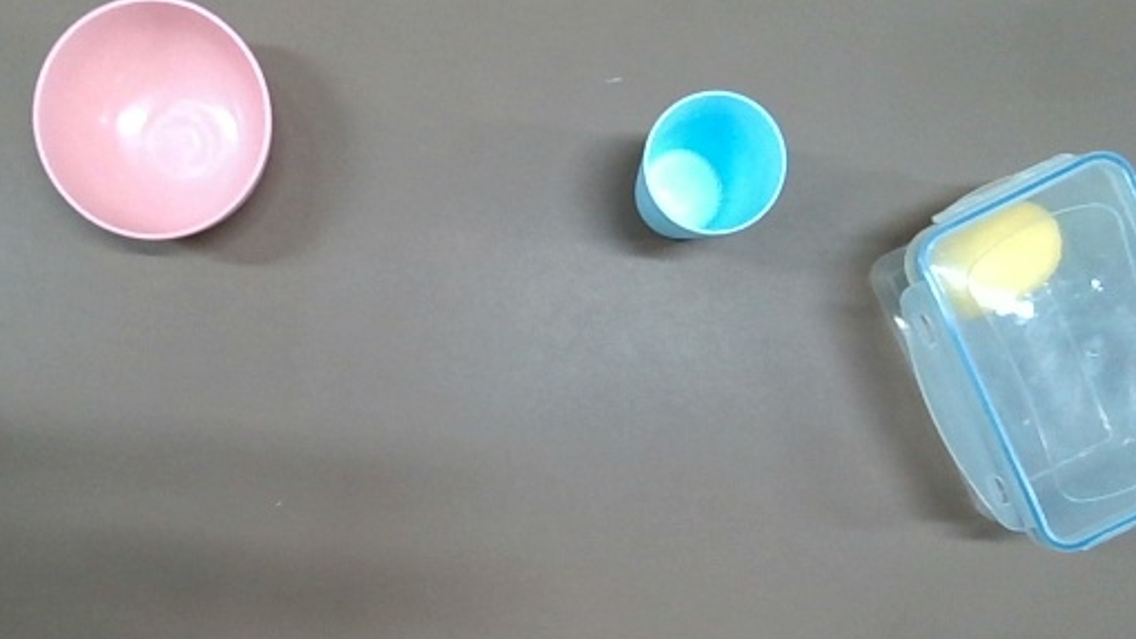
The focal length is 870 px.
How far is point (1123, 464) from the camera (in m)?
0.501
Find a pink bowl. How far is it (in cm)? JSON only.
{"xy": [152, 116], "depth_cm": 52.3}
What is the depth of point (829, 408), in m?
0.552
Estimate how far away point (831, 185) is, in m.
0.543
